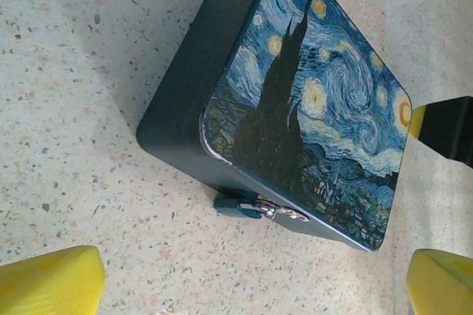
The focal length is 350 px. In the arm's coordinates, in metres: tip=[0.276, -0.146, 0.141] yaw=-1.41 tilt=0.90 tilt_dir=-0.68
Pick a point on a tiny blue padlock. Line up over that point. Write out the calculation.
Tiny blue padlock: pixel (235, 207)
Where the gripper would land: (91, 213)
Gap right in the picture ~ 0.082 m
Gap up in the picture ~ -0.001 m
Picture right, in the arm's axes = (cos(yaw), sin(yaw)) = (cos(-1.41), sin(-1.41)) = (0.160, -0.987)
Picture up, in the arm's axes = (-sin(yaw), cos(yaw)) = (0.987, 0.160)
Move = gap right * picture right + gap up * picture up = 0.082 * (0.160, -0.987) + (-0.001) * (0.987, 0.160) = (0.012, -0.081) m
Target = tip + move = (0.276, -0.146) + (0.012, -0.081) = (0.288, -0.227) m
Distance to move = sqrt(0.012**2 + (-0.081)**2) = 0.082 m
Lined up already (within 0.02 m)? 0.082 >= 0.02, so no
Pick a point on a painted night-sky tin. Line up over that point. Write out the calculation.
Painted night-sky tin: pixel (308, 93)
Where the gripper would land: (91, 213)
Gap right in the picture ~ 0.091 m
Gap up in the picture ~ 0.067 m
Picture right, in the arm's axes = (cos(yaw), sin(yaw)) = (cos(-1.41), sin(-1.41)) = (0.160, -0.987)
Picture up, in the arm's axes = (-sin(yaw), cos(yaw)) = (0.987, 0.160)
Move = gap right * picture right + gap up * picture up = 0.091 * (0.160, -0.987) + 0.067 * (0.987, 0.160) = (0.081, -0.079) m
Target = tip + move = (0.276, -0.146) + (0.081, -0.079) = (0.357, -0.225) m
Distance to move = sqrt(0.081**2 + (-0.079)**2) = 0.113 m
Lined up already (within 0.02 m)? 0.113 >= 0.02, so no
